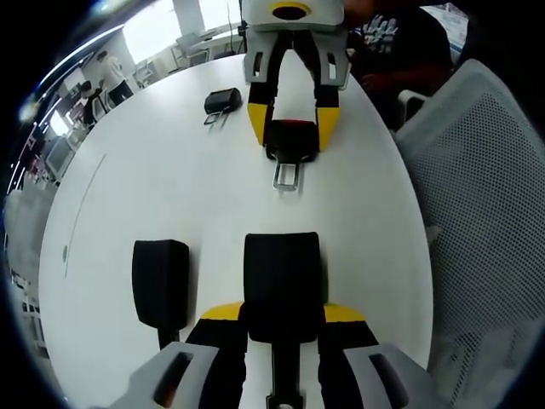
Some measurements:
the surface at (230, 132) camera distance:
0.20 meters
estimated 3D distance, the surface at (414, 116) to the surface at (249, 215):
0.24 meters
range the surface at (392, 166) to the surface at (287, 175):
0.12 meters
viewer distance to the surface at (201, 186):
0.17 meters
